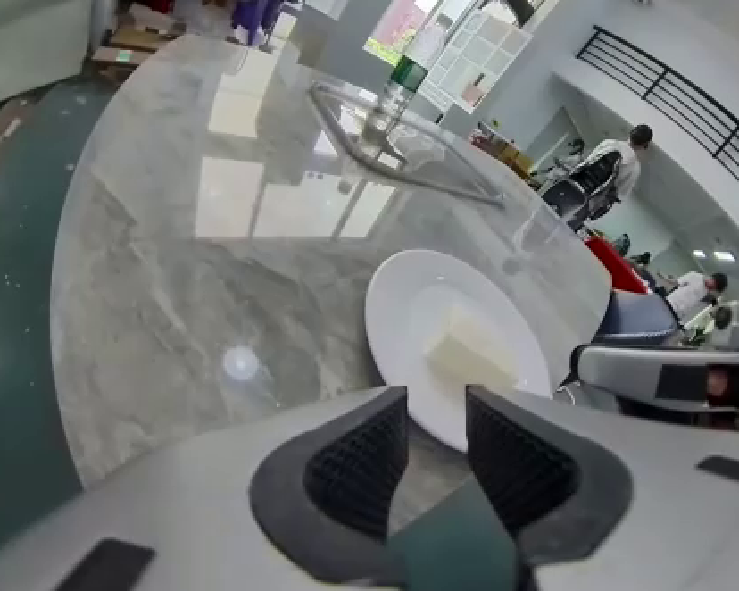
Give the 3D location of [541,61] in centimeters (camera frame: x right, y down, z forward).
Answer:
(262.9, -380.2, 272.8)

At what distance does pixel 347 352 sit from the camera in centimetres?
13.9

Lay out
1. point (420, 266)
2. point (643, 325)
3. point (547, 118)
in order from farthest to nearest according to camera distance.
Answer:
point (547, 118), point (643, 325), point (420, 266)

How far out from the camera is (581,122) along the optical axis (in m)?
3.800

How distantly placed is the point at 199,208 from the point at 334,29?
5.849 ft

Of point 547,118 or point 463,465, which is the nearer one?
point 463,465

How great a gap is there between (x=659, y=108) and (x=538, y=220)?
487.5 centimetres

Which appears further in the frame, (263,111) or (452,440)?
(263,111)

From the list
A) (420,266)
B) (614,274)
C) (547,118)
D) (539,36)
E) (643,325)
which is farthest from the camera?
(547,118)

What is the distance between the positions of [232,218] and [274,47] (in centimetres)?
300.5

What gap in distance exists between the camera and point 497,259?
0.964 feet

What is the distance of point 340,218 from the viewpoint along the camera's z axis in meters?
0.202

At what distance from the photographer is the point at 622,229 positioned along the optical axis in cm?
442.5

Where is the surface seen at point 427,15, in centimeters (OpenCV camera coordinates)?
(58.9, -401.9, 256.3)

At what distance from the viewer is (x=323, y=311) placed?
0.485 feet

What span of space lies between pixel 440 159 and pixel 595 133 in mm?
6475

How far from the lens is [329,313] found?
14.9 cm

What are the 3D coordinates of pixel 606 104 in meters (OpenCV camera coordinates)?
(3.500, -2.876, 2.394)

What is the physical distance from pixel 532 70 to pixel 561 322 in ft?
16.546

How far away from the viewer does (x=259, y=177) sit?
0.186m

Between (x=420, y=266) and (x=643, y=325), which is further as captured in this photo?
(x=643, y=325)

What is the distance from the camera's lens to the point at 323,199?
0.678 feet

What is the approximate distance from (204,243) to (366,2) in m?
1.864
